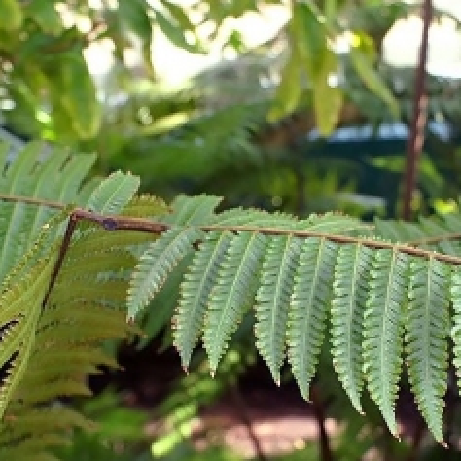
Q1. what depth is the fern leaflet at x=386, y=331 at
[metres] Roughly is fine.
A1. Around 0.71 metres

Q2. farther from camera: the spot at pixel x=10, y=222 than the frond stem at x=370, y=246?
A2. Yes

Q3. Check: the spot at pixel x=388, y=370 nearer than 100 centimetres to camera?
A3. Yes

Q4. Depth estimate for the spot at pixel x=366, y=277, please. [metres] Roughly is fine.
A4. Around 0.74 metres

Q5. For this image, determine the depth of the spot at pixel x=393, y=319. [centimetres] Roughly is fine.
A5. Around 72 centimetres

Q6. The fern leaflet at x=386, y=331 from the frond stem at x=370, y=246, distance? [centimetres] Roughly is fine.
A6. Around 6 centimetres

